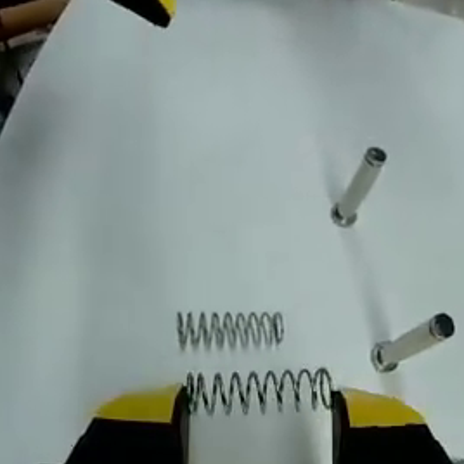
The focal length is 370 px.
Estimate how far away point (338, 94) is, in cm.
30.0
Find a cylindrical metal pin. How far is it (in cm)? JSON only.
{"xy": [345, 212], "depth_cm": 21.9}
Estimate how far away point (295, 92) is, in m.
0.292
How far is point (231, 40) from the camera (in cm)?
32.7
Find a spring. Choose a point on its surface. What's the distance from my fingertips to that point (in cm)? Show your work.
Where the fingertips would meet: at (265, 400), depth ~ 12.5 cm
Spring: at (206, 329), depth ~ 18.2 cm
Ahead = object depth - fingertip depth = 18.2 - 12.5 = 5.7 cm
Right of the fingertips ~ -2.8 cm
Down from the fingertips ~ -1.2 cm
Total distance = sqrt(ahead**2 + right**2 + down**2) = sqrt(5.7**2 + (-2.8)**2 + (-1.2)**2) = 6.5 cm
